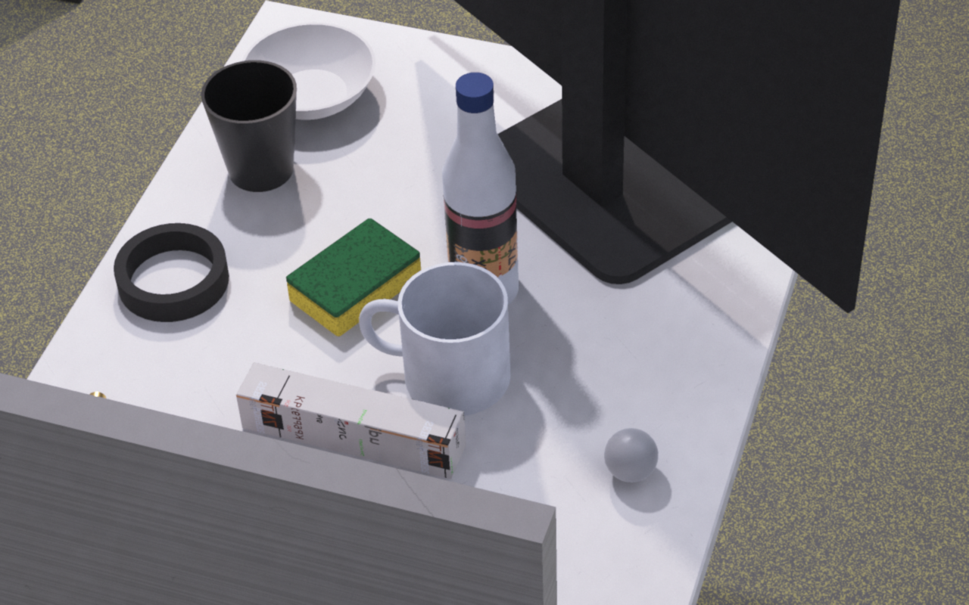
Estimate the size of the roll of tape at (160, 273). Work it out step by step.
Real span ≈ 9.6 cm
Edge pixels: (116, 282), (226, 262)
Span in pixels = sqrt((226 - 116)^2 + (282 - 262)^2) = 112 px
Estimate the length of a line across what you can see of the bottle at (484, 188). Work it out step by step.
Real span ≈ 5.8 cm
Edge pixels: (443, 190), (515, 187)
Span in pixels = sqrt((515 - 443)^2 + (190 - 187)^2) = 72 px
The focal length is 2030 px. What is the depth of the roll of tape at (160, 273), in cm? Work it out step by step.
Depth = focal length * real span / span in pixels = 2030 * 9.6 / 112 = 174.0 cm
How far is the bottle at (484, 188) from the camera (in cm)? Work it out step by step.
Depth = focal length * real span / span in pixels = 2030 * 5.8 / 72 = 163.5 cm
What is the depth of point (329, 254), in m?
1.748
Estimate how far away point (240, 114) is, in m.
1.856
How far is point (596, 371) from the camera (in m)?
1.687
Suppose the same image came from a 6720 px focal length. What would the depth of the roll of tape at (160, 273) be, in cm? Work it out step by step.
Depth = focal length * real span / span in pixels = 6720 * 9.6 / 112 = 576.0 cm
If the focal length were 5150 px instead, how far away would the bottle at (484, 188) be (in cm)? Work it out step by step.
Depth = focal length * real span / span in pixels = 5150 * 5.8 / 72 = 414.9 cm
